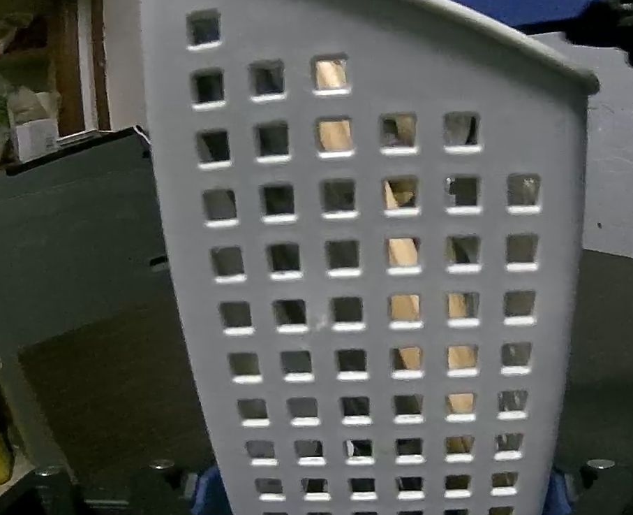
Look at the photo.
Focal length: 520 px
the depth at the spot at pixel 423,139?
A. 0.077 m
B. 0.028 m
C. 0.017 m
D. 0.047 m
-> A
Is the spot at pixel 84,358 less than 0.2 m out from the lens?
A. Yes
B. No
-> B
